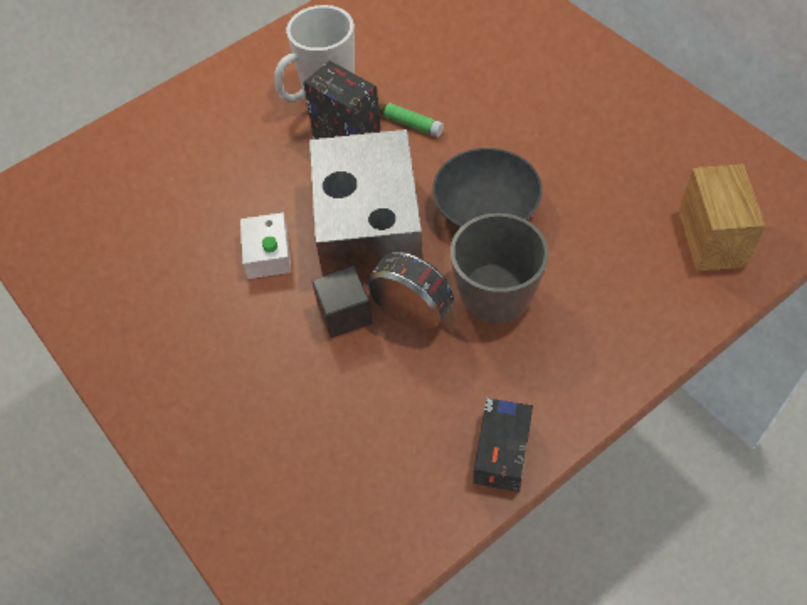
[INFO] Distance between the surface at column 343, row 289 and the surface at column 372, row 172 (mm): 137
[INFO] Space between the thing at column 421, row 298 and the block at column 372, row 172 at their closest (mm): 13
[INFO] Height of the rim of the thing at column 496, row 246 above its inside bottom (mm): 69
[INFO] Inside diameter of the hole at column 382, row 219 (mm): 29
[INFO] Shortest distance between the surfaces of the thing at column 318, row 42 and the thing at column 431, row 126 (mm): 27
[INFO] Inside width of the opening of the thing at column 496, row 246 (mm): 88
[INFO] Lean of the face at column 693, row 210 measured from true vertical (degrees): 0
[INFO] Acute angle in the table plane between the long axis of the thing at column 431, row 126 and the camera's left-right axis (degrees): 30
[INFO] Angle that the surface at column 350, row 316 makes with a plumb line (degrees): 1
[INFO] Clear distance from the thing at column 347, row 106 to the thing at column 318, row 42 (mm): 14
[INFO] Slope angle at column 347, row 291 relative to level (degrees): 0
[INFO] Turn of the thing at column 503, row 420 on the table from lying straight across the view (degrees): 78
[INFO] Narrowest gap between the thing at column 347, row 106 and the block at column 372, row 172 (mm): 16
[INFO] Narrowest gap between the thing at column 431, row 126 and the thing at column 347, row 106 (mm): 36
